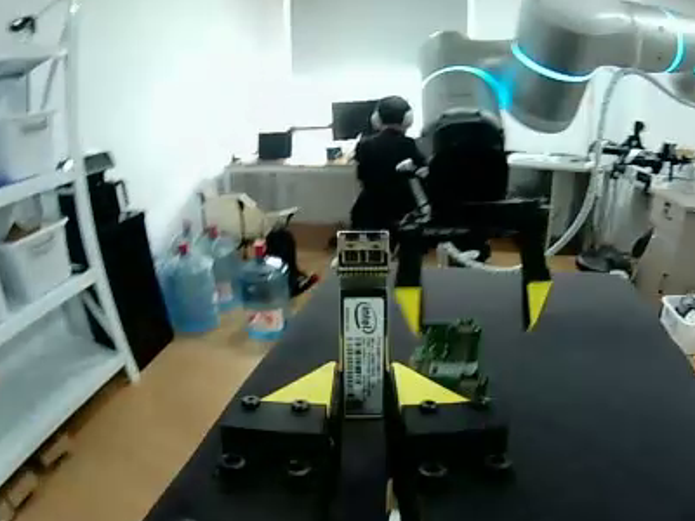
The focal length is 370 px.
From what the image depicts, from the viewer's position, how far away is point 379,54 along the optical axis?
274.9 centimetres

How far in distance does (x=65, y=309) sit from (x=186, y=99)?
164.4 centimetres

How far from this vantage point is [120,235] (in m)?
1.44

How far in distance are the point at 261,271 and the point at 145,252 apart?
59.4 cm

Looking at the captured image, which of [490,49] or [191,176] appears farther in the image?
[191,176]

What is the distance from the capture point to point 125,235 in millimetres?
1462

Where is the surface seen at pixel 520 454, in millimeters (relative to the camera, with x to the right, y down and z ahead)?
(188, 222, 335)

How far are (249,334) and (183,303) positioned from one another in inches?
15.52

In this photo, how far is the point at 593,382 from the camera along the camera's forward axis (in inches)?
16.16

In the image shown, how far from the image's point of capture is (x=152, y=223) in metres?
2.13

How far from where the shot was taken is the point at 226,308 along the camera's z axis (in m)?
2.09

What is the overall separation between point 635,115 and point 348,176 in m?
2.67

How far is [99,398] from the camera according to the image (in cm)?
132.2

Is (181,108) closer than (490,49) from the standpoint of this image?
No

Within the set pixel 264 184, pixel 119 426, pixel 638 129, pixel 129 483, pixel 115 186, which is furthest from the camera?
pixel 264 184

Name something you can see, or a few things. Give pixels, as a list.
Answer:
- optical module (364, 318)

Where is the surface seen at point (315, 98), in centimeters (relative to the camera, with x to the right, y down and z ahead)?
(-30.3, -146.6, 307.8)

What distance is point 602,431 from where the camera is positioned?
33.0cm
